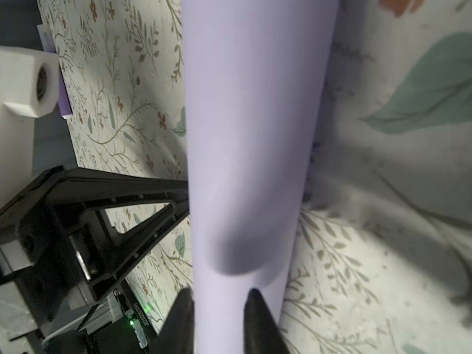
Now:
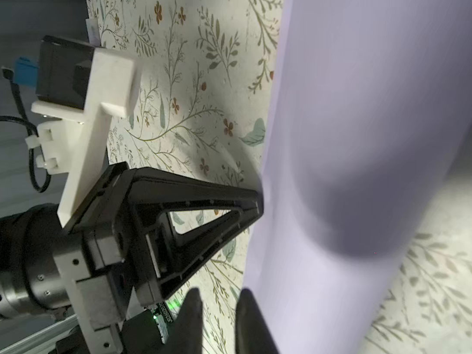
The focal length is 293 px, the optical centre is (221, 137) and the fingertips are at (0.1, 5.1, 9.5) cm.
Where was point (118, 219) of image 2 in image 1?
[27, 222]
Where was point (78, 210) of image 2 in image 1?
out of view
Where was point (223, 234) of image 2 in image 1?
[157, 229]
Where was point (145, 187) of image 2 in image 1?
[68, 188]
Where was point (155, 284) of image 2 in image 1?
[85, 286]
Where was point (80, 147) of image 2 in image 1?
out of view
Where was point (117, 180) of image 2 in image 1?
[46, 183]
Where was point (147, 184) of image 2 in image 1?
[73, 184]
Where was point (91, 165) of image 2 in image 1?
[10, 170]
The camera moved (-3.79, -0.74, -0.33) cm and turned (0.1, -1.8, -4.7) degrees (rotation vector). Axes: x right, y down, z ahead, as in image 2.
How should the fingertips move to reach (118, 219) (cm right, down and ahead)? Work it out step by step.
Match in image 1: (27, 222)
Lens distortion: small
Without the rotation = (27, 222) rotated by (-0.1, 1.8, 4.7) degrees = (34, 205)
Disparity in x = 34 − 118 = -84 px
Pixels from centre = 34 − 221 = -187 px
Depth = (focal length × move right − pixels from centre × move ahead) / disparity = (293 × (-3.79) − (-187) × (-0.33)) / (-84) = (-1110.47 − 61.71) / (-84) = -1172.18 / (-84) = 14.0 cm
Right of the camera ≈ -4.9 cm
Down from the camera ≈ 3.6 cm
From the fingertips = (right, down, depth) − fingertips = (-4.9, 3.6, 14.0) − (0.1, 5.1, 9.5) = (-5.0, -1.5, 4.5) cm
Is that point where the fingertips would close? no
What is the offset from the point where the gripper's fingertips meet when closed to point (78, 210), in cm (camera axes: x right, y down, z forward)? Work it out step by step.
Match in image 1: out of view, so can't triangulate
Estimated depth ≈ 15.2 cm
Right of the camera ≈ -7.4 cm
Down from the camera ≈ 3.5 cm
From the fingertips = (right, down, depth) − fingertips = (-7.4, 3.5, 15.2) − (0.1, 5.1, 9.5) = (-7.5, -1.6, 5.7) cm
Is that point where the fingertips would close? no
